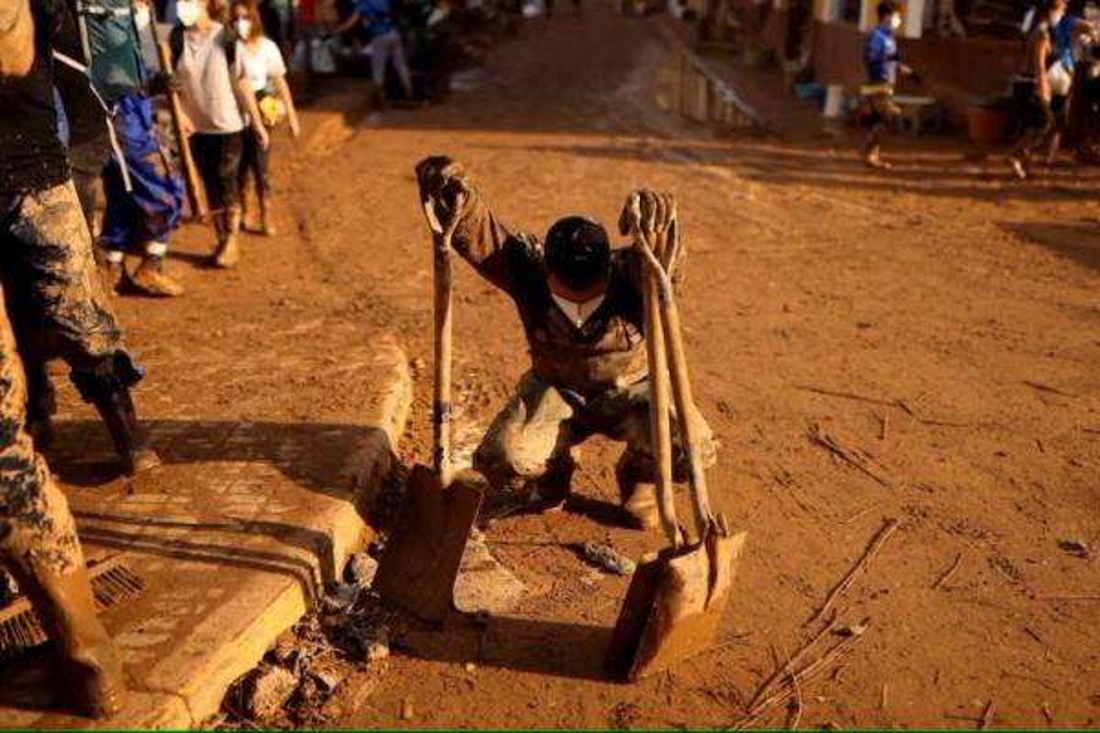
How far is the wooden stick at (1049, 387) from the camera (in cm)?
548.4
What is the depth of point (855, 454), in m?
4.81
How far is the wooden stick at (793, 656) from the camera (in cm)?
332.2
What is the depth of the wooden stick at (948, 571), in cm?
379.8
